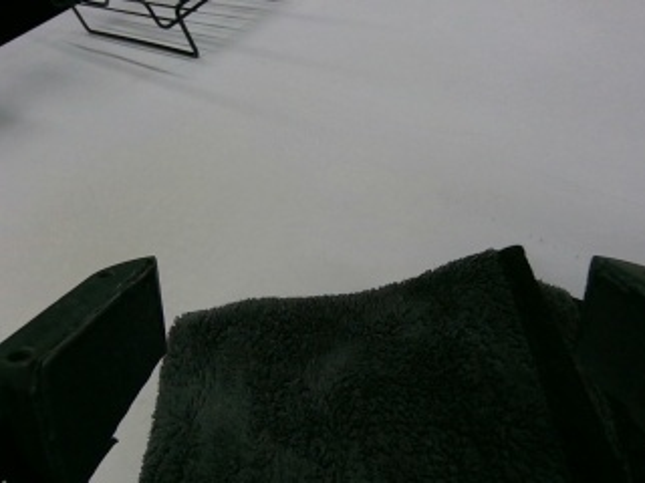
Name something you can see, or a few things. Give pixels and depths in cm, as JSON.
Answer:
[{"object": "towel", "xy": [355, 393], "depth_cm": 14.1}]

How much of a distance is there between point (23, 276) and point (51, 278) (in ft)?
0.069

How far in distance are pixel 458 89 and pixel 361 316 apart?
171 mm

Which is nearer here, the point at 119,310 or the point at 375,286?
the point at 119,310

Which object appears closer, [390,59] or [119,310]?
[119,310]

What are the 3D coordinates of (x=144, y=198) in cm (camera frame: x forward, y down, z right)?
(26.6, -2.6, -10.8)

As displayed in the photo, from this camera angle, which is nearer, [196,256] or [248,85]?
[196,256]

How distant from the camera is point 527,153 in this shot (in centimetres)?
21.5

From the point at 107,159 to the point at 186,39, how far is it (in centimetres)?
16.8

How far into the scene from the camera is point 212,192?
0.254 meters

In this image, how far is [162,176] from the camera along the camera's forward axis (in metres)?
0.276

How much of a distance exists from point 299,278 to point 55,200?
191 millimetres

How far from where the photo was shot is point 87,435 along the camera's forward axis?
6.8 centimetres

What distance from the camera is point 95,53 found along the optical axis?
0.438 meters

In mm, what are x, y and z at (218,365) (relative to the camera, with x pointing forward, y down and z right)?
(159, 45, -37)

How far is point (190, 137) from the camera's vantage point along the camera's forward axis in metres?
0.296

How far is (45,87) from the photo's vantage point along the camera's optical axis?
413 millimetres

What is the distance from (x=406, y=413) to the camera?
12.2cm
